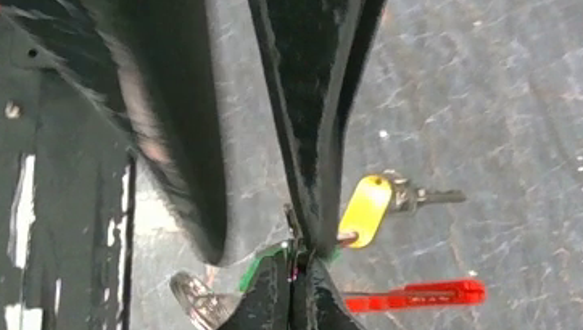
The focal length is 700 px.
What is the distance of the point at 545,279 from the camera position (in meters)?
0.43

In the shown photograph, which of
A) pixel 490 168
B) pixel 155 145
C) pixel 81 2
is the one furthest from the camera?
pixel 490 168

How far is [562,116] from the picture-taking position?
18.32 inches

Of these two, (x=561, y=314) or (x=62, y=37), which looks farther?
(x=561, y=314)

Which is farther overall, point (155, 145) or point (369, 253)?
point (369, 253)

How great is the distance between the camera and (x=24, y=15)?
110mm

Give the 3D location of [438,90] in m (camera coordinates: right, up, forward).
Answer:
(0.099, 0.049, 0.469)

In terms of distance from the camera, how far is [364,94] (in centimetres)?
46.7

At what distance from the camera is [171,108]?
138 millimetres

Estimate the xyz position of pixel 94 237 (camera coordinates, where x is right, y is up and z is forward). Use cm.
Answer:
(-12.2, -4.6, 43.3)

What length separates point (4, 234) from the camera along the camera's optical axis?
0.43 m

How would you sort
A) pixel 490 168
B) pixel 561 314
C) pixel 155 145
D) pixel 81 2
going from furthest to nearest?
pixel 490 168
pixel 561 314
pixel 155 145
pixel 81 2

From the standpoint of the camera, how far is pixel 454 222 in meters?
0.44

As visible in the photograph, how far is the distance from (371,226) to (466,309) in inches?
3.07

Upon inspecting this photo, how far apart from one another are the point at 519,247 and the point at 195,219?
0.33 metres

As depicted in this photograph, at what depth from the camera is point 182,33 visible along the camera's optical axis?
0.503 ft

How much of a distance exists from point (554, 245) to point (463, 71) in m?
0.13

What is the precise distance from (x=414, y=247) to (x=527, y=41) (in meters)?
0.17

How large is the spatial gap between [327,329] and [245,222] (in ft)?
1.12

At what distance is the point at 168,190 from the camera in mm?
147

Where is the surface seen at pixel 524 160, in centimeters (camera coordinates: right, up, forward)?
(15.3, 0.3, 45.6)

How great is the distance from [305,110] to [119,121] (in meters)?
0.04
